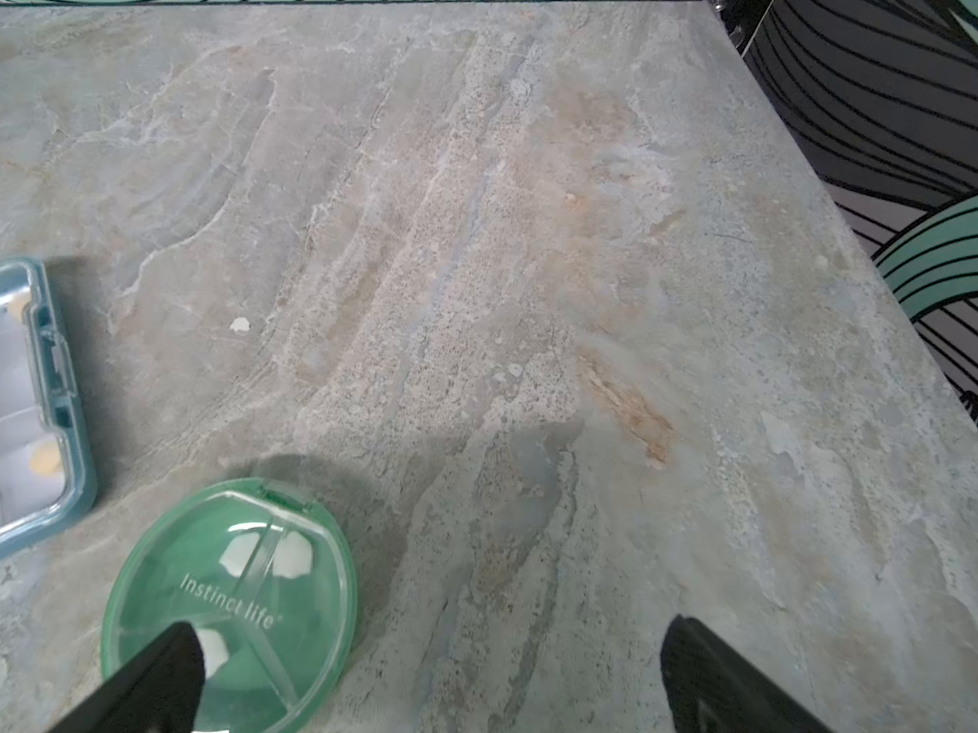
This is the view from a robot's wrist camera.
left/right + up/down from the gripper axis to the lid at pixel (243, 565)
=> left 0.058 m, then down 0.030 m
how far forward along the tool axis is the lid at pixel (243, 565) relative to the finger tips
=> 0.047 m
